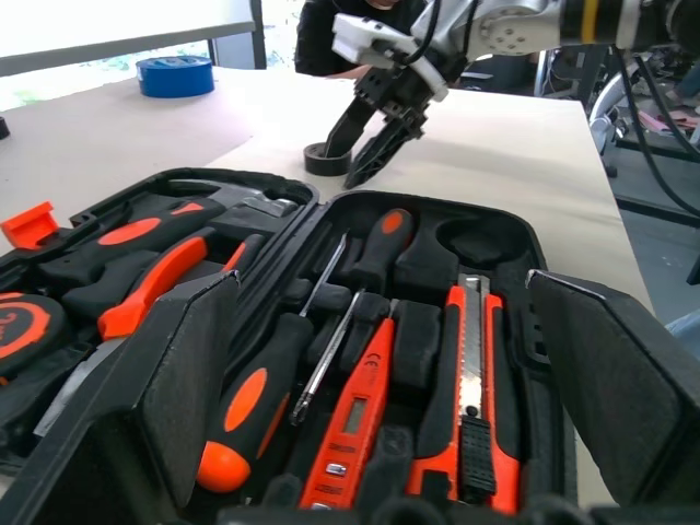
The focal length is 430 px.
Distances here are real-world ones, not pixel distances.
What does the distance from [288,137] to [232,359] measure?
380 millimetres

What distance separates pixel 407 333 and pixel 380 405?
42 mm

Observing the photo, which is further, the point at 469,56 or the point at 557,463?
the point at 469,56

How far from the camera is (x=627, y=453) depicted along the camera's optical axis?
0.221ft

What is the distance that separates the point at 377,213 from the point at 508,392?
163mm

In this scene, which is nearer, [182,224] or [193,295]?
[193,295]

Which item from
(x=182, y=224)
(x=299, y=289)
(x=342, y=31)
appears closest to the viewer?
(x=299, y=289)

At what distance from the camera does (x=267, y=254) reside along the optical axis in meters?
0.244

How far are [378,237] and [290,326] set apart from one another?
9.4 centimetres

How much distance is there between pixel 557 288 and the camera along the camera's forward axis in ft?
0.290

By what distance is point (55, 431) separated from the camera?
0.182ft

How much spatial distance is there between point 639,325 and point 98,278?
0.800 ft

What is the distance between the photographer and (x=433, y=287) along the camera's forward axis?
242 mm

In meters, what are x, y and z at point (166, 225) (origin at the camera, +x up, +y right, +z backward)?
(0.025, -0.113, -0.269)

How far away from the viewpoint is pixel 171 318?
0.234ft

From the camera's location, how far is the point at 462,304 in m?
0.228

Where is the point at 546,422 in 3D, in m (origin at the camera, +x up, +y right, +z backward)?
(-0.062, 0.078, -0.169)

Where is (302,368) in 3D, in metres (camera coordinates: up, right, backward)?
(-0.046, -0.020, -0.194)

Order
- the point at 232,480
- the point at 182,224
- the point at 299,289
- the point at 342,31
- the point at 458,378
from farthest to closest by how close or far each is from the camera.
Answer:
the point at 342,31
the point at 182,224
the point at 299,289
the point at 458,378
the point at 232,480

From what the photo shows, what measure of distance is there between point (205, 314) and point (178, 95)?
27.39 inches

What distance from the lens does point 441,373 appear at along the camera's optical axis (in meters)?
0.189

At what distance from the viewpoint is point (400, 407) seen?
0.188m

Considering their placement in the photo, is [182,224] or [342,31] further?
[342,31]
